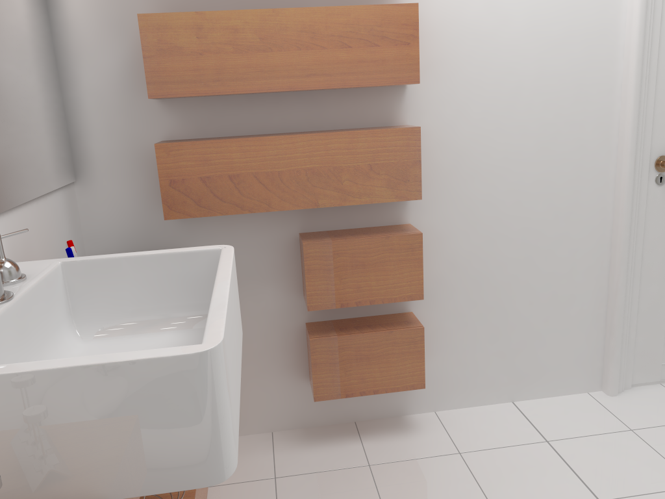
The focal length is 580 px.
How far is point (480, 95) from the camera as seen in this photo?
207cm

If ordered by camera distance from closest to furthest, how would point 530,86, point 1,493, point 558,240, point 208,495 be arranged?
point 1,493, point 208,495, point 530,86, point 558,240

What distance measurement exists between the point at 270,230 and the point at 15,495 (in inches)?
53.2

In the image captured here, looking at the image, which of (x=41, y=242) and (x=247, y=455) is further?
(x=247, y=455)

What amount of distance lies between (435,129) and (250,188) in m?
0.71

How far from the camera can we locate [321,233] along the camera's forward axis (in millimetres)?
2077

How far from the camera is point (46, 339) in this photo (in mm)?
1238

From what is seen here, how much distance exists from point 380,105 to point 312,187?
40 cm

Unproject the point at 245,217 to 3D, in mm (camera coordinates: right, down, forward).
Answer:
(-313, -115, 2063)

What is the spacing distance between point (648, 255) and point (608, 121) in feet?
1.88

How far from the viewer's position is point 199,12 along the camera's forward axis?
173 cm

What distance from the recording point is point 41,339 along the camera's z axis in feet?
3.97

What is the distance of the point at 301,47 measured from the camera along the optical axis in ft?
5.89

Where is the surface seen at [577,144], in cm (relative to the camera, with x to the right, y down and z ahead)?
(92, -39, 217)

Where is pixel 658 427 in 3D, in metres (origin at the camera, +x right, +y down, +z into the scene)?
(1.23, 0.67, 2.17)

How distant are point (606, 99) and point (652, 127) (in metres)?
0.22

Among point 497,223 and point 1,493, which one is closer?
point 1,493

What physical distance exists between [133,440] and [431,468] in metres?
1.42

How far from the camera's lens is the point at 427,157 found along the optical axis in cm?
210

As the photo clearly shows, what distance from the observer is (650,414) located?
2.25m

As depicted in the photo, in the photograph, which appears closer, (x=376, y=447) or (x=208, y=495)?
(x=208, y=495)

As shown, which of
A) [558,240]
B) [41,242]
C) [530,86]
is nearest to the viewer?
[41,242]

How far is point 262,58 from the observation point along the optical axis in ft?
5.87
